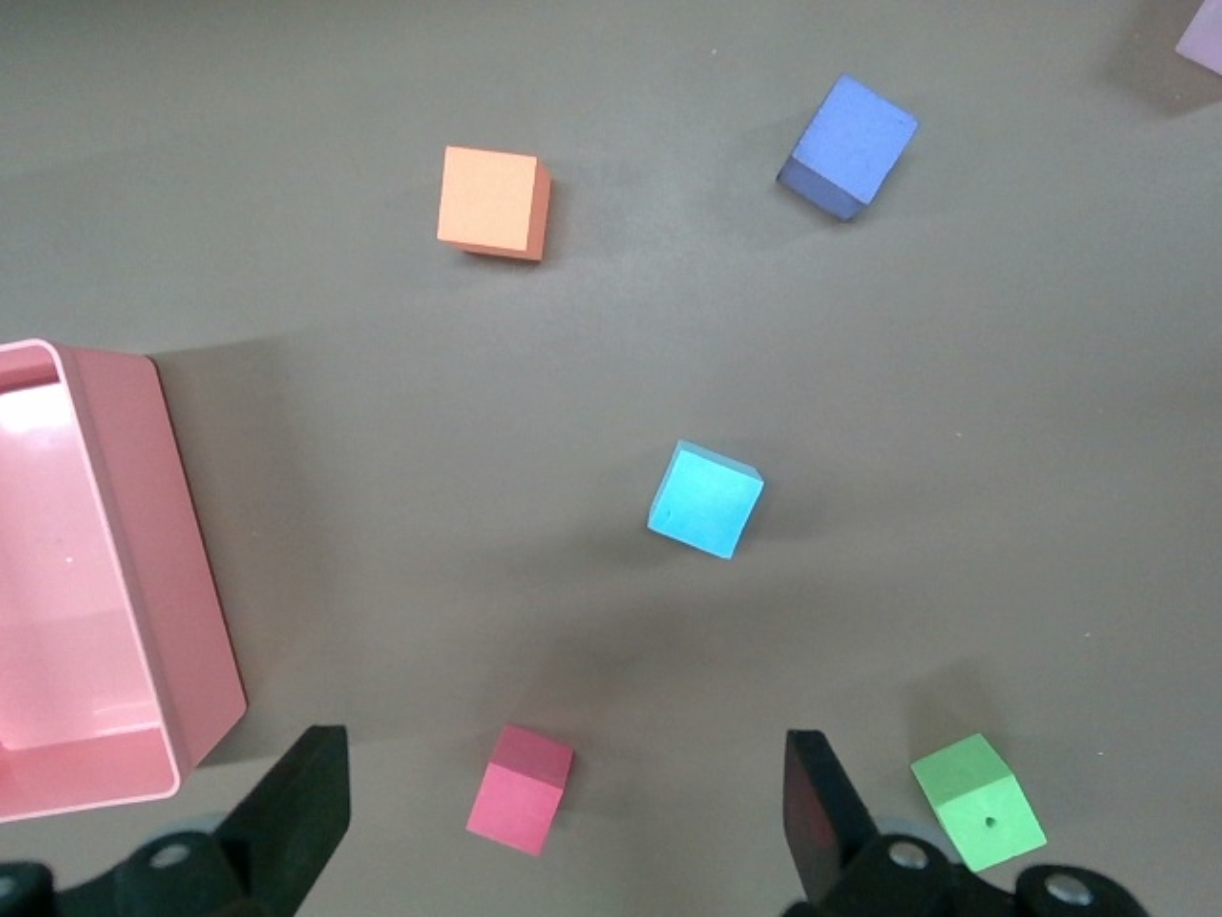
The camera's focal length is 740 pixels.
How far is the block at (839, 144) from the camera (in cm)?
47.4
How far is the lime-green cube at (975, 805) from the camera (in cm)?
52.5
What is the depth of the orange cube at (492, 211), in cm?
46.3
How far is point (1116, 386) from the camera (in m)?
0.53
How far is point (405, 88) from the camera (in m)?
0.53
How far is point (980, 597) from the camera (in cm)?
56.0
